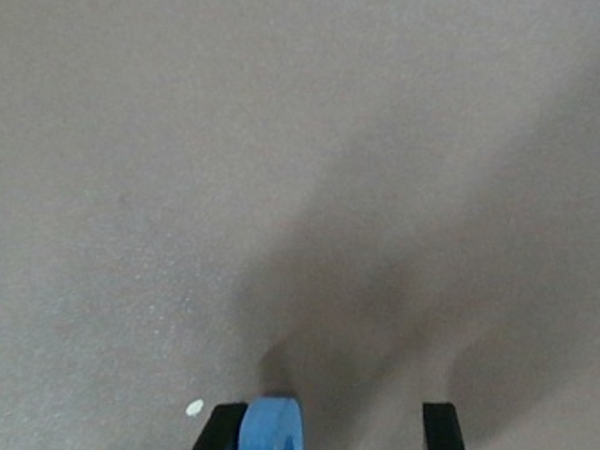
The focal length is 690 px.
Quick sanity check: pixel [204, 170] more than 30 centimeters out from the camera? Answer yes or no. no
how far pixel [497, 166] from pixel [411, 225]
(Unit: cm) 2.4
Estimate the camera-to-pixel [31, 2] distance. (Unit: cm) 16.6
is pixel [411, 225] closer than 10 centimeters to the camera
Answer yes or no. no
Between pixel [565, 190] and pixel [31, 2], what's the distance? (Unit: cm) 13.2
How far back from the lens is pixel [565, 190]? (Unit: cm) 15.4
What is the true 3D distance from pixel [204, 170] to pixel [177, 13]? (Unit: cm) 3.7
